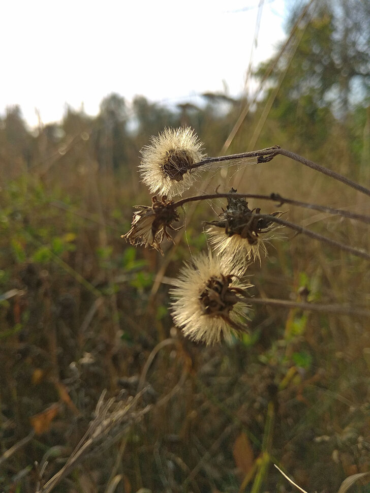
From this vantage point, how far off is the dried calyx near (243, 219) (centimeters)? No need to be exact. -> 14cm
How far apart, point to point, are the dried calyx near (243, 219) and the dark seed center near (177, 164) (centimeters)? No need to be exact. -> 2cm
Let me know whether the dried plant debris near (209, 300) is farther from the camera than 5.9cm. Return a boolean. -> True
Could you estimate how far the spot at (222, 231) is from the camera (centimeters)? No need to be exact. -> 14cm
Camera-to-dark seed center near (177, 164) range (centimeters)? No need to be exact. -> 14cm
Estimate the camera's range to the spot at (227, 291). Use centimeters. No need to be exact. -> 15cm
